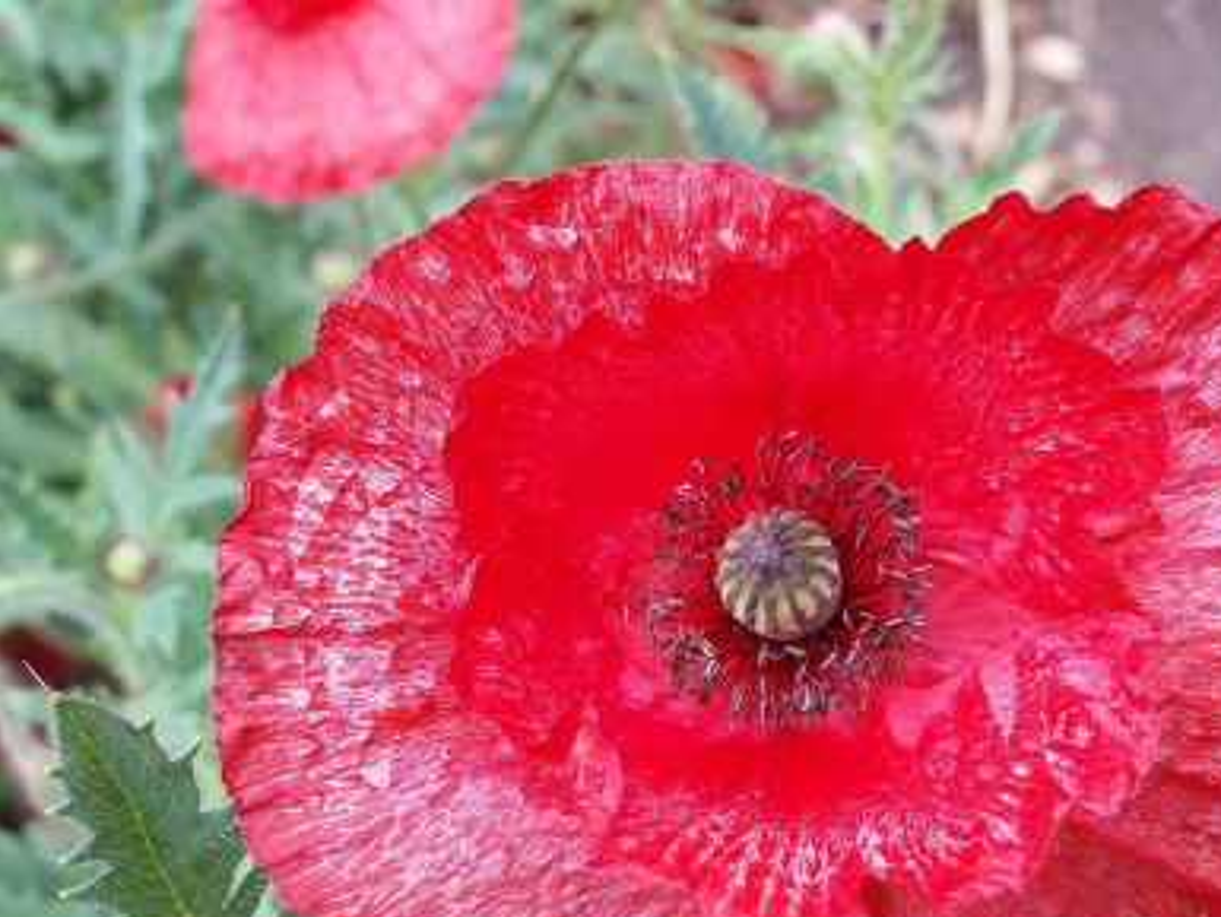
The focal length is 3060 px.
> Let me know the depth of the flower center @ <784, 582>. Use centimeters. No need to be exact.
~19 cm
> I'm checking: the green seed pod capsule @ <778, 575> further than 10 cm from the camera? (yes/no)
yes
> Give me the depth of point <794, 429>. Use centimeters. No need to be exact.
~19 cm
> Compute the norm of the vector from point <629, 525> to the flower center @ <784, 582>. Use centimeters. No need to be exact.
~1 cm
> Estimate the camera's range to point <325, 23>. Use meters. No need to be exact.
~0.26 m
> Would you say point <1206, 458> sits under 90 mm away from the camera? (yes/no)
no
